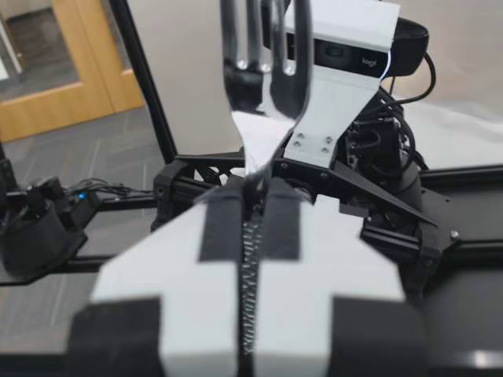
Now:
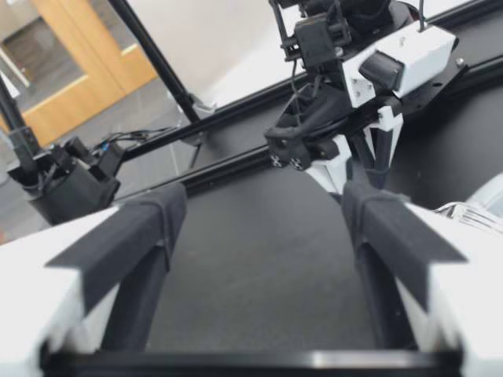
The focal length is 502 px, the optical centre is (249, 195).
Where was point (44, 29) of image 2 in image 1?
[51, 21]
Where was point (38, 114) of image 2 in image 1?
[21, 106]
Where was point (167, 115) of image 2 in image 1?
[150, 146]
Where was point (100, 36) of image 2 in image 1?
[107, 50]
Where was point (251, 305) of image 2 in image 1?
out of view
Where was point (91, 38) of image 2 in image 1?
[97, 48]
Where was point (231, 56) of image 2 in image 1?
[234, 142]
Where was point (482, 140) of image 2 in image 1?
[460, 327]
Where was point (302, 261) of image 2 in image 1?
out of view
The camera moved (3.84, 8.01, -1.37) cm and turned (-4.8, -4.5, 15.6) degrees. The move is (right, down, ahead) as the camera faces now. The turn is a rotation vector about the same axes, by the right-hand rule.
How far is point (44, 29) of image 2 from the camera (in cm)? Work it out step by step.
Match in image 1: (51, 21)
Lens distortion: small
Corrected for the turn = (51, 21) rotated by (4.8, 4.5, -15.6) degrees = (46, 34)
Shift in y = 34 - 29 = 5 px, too small to triangulate
Depth by eye ≈ 545.0 cm
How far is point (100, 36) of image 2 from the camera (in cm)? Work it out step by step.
Match in image 1: (107, 50)
Lens distortion: small
Corrected for the turn = (107, 50) rotated by (4.8, 4.5, -15.6) degrees = (106, 46)
Shift in y = 46 - 36 = 10 px
Pixels from centre = 46 - 195 = -149 px
Depth = (focal length · move down - pixels from centre · move ahead) / shift = (502 · 8.01 - (-149) · (-1.37)) / 10 = (4021.02 - 204.13) / 10 = 3816.89 / 10 = 381.7 cm
